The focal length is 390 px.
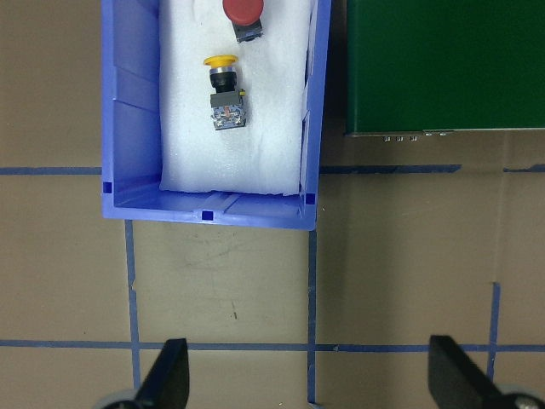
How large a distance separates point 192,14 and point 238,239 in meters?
0.275

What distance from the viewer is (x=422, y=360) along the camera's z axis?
1.740 ft

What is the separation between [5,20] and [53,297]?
0.361m

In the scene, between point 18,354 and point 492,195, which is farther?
point 18,354

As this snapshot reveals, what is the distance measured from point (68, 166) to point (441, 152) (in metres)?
0.475

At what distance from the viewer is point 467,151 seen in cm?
49.0

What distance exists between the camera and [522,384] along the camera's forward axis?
1.740 feet

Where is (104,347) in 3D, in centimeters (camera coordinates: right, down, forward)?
(-23.5, 19.4, 54.4)

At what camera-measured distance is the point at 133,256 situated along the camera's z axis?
0.524m

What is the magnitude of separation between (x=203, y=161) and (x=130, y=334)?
0.866ft

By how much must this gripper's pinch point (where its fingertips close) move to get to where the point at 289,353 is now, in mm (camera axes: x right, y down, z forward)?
(8, 142, 375)

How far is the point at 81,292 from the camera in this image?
0.534 metres

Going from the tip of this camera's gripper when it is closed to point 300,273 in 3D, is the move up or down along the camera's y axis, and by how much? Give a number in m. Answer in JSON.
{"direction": "down", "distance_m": 0.032}

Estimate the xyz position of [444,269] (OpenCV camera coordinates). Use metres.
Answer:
(0.221, 0.082, 0.512)

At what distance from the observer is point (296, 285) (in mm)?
522

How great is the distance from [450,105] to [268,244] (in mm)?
268

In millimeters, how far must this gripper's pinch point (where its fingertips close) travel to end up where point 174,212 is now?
243

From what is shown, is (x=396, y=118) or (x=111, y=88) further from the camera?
(x=396, y=118)

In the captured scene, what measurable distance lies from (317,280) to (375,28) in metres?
0.307

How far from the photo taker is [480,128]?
0.413 m

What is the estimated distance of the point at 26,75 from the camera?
496 millimetres

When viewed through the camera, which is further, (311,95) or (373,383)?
(373,383)

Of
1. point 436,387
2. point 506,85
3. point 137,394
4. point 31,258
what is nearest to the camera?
point 137,394

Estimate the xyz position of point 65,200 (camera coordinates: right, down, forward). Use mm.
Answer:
(-273, -7, 517)

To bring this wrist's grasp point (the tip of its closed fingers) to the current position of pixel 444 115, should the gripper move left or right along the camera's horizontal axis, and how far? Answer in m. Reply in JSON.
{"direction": "right", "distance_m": 0.166}

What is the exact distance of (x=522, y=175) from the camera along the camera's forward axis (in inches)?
19.37

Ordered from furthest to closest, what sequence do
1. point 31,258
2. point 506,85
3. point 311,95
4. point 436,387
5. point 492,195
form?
point 31,258
point 492,195
point 506,85
point 311,95
point 436,387
